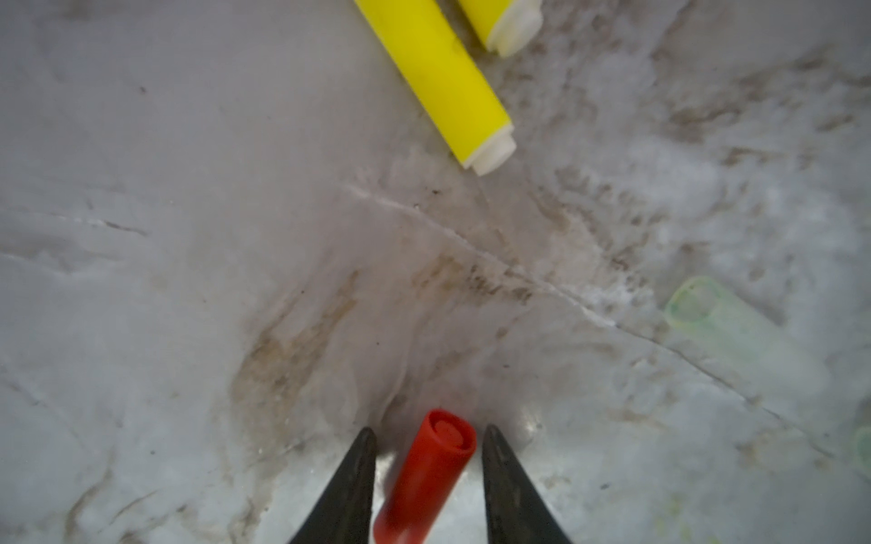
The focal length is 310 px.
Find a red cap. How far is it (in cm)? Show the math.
Location: (442, 448)
Edges: (400, 471), (448, 495)
Span in the image = √((448 − 400)² + (495 − 471)²) = 54 px
Real span ≈ 1.5 cm
Depth = focal length × real span / span in the image = 310 × 1.5 / 54 = 8.6 cm
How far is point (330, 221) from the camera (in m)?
0.089
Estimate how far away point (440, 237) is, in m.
0.088
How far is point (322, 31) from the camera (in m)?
0.082
